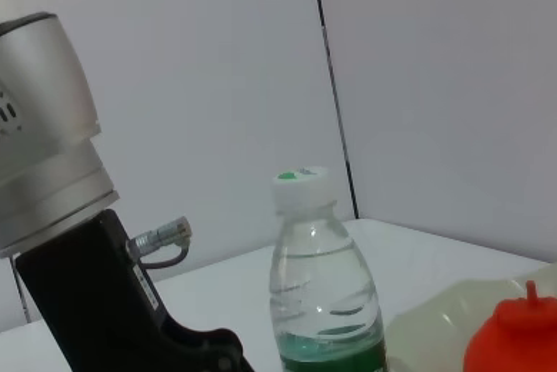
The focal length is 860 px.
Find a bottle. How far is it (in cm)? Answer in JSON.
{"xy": [334, 368], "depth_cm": 45.5}
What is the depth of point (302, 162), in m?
1.000
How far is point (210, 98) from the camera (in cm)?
94.4
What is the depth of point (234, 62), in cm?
94.8
